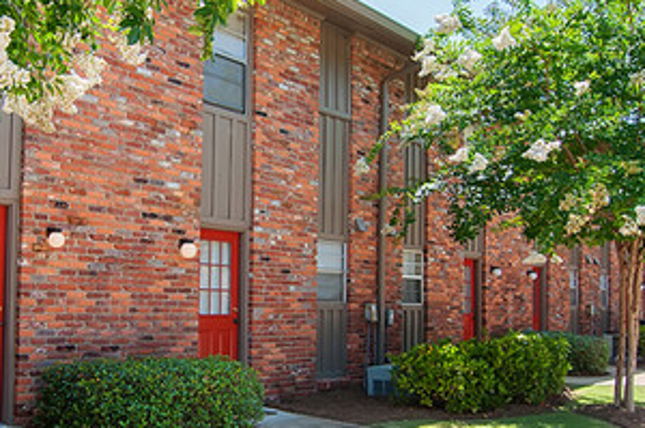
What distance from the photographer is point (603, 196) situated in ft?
24.4

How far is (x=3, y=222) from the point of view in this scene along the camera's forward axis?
6.13 metres

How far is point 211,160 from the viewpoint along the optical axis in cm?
852

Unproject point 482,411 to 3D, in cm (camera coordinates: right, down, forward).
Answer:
(211, 271, 931)

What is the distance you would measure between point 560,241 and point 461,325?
4.87 meters

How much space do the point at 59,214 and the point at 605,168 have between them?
5696mm

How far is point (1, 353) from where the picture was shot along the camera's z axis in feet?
19.6

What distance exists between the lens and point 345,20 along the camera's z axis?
10.7 meters

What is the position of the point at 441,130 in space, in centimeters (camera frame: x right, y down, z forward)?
(148, -106, 924)

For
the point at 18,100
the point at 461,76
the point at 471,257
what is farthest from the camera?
the point at 471,257

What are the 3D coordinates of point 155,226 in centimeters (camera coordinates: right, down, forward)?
(-195, 15, 752)

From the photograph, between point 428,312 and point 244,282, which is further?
point 428,312

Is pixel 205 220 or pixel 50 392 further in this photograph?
pixel 205 220

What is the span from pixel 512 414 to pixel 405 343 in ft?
9.46

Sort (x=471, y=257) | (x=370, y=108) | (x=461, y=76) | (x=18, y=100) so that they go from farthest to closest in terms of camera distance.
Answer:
(x=471, y=257) > (x=370, y=108) > (x=461, y=76) > (x=18, y=100)

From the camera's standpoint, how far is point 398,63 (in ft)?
40.0

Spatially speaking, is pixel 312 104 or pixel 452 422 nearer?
pixel 452 422

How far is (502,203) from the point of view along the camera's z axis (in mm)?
9054

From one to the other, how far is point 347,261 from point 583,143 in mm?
3638

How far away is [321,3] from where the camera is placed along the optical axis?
9964mm

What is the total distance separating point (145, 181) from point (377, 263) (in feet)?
16.3

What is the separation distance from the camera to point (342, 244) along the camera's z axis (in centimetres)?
1075

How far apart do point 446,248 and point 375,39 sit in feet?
13.3
